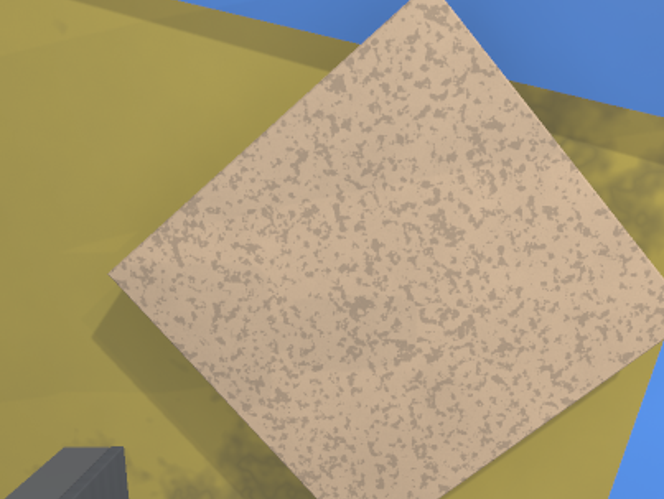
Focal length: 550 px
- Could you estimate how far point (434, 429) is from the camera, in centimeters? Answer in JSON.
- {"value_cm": 21.5}
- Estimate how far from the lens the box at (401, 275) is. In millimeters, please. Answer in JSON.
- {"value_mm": 205}
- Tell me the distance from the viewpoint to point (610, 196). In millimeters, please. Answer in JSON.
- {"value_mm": 210}
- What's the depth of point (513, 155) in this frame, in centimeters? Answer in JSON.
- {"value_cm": 18.9}
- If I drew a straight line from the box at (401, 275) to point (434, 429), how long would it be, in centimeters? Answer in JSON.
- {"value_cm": 6.3}
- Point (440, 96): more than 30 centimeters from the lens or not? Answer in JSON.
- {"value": false}
